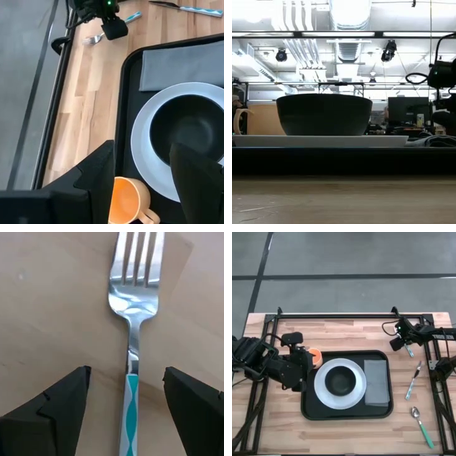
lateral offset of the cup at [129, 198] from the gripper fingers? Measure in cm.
That's 0.1 cm left.

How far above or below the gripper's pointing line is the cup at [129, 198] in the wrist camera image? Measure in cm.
26.3 cm down in the tool frame.

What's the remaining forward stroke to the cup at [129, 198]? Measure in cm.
That'd be 24.7 cm.

